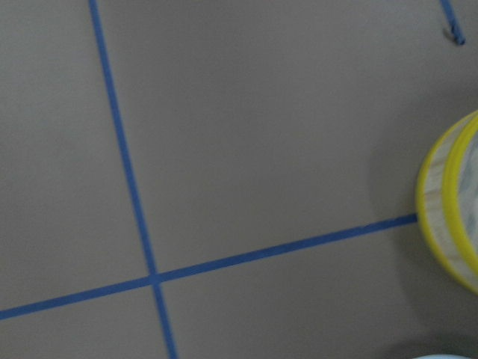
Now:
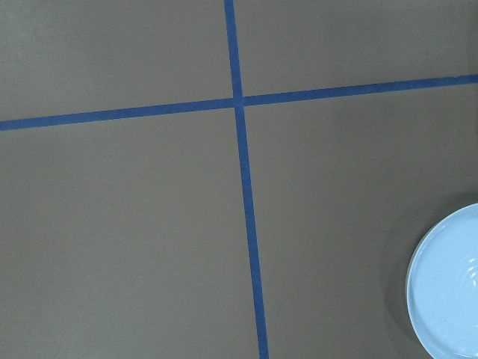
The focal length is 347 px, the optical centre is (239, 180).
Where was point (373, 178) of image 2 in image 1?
out of view
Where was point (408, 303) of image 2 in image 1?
out of view
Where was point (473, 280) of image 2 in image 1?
out of view
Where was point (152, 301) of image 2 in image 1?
out of view
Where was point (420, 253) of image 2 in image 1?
out of view
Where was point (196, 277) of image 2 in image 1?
out of view
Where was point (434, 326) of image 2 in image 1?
out of view
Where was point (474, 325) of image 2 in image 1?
out of view
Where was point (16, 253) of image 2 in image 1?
out of view
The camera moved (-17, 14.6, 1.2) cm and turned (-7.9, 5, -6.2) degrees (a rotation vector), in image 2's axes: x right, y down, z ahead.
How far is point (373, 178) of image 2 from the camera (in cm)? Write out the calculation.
Match in image 1: out of view, so can't triangulate
Depth: about 37.1 cm
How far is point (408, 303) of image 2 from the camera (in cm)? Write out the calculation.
Match in image 1: out of view, so can't triangulate
Depth: about 35.6 cm
